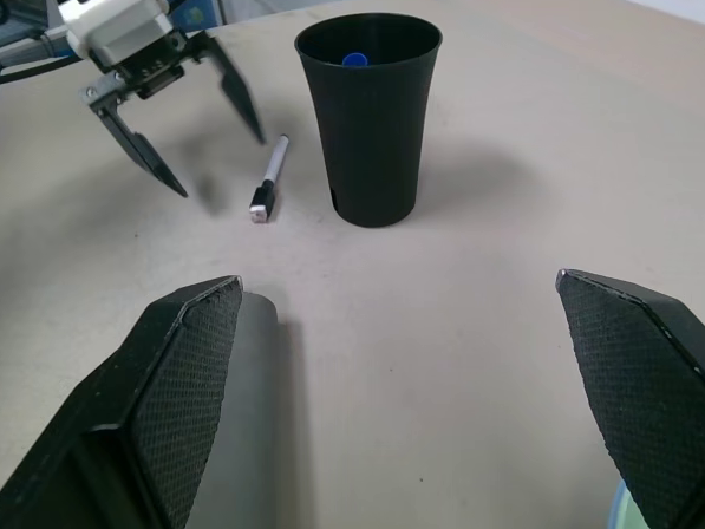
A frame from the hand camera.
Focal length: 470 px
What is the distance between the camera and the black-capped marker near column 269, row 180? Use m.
Approx. 0.358 m.
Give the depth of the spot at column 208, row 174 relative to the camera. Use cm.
Approx. 38.2 cm.
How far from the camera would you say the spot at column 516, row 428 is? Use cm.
Approx. 20.9 cm.
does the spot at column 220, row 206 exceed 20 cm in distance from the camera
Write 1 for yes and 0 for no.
1
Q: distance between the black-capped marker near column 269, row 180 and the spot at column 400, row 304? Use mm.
Approx. 154 mm.
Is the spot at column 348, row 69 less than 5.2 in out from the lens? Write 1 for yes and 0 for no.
0
